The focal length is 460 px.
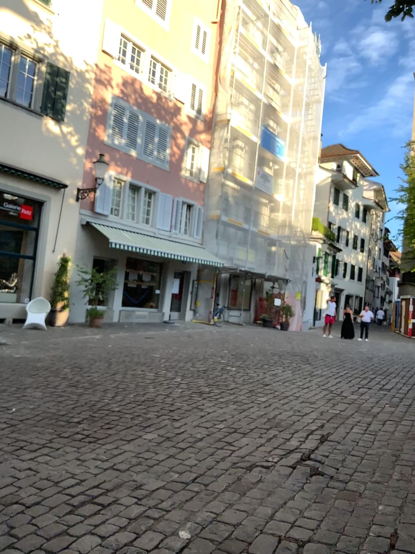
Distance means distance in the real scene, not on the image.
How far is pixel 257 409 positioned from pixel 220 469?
69.1 inches

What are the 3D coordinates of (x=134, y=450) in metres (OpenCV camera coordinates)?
(-0.57, 1.40, 3.63)

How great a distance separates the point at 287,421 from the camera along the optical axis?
14.8 ft

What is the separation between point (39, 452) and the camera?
350 cm

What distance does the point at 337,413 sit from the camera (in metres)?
4.85

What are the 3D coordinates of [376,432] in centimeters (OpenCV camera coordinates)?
(155, 148, 423)

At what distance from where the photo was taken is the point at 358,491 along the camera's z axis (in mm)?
2979

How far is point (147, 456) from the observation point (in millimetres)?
3494

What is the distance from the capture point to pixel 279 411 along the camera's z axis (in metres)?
4.89

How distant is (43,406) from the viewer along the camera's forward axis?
4.81 metres

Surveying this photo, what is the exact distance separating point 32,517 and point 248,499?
124 centimetres

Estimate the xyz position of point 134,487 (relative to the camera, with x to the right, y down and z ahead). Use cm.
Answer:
(-46, 137, 295)

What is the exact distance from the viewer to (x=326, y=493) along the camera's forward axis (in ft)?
9.60

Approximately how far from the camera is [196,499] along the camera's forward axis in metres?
2.79
